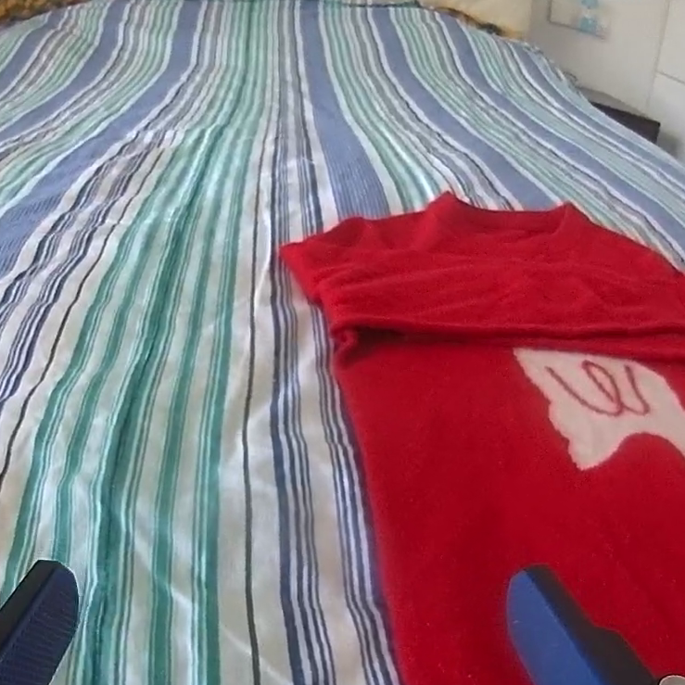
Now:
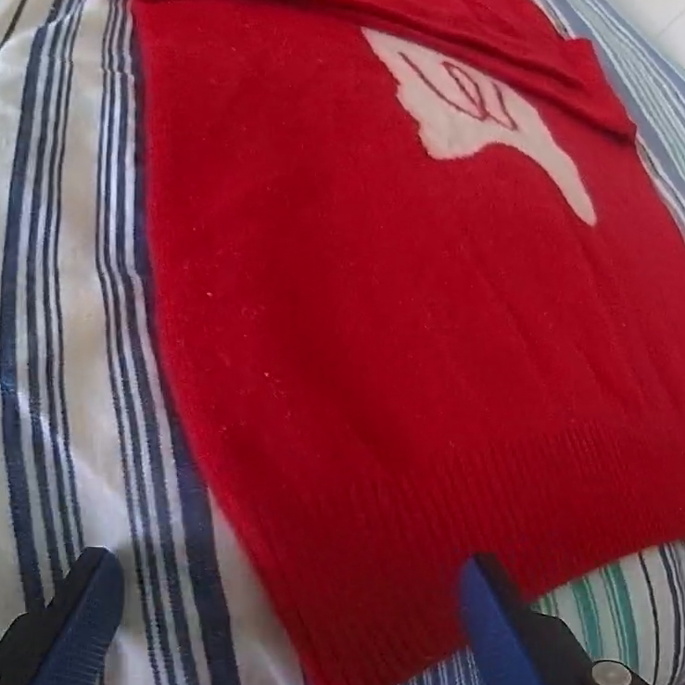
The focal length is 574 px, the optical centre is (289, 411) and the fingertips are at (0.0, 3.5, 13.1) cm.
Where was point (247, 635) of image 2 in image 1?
out of view
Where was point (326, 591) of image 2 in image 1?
out of view
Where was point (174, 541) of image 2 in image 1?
out of view
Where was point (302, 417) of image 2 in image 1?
out of view
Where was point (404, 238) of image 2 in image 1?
[562, 552]
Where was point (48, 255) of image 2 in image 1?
[313, 600]
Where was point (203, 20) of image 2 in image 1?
[391, 380]
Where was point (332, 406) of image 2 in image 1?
out of view
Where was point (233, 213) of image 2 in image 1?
[438, 559]
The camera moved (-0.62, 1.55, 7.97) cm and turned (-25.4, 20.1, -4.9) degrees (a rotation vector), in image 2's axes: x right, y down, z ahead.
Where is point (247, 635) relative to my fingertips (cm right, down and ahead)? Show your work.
In image 1: out of view, so can't triangulate
Depth by eye ~ 11.7 cm
Right of the camera ~ -0.9 cm
Down from the camera ~ 4.8 cm
Offset = (right, down, depth) - fingertips = (-0.9, 4.8, 11.7) - (0.0, 3.5, 13.1) = (-0.9, 1.3, -1.4) cm
Would closing now pinch that exact spot? yes
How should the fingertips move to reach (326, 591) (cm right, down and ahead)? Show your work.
In image 1: out of view, so can't triangulate
Depth by eye ~ 12.5 cm
Right of the camera ~ 0.8 cm
Down from the camera ~ 4.1 cm
Offset = (right, down, depth) - fingertips = (0.8, 4.1, 12.5) - (0.0, 3.5, 13.1) = (0.8, 0.6, -0.6) cm
Would closing now pinch that exact spot? yes
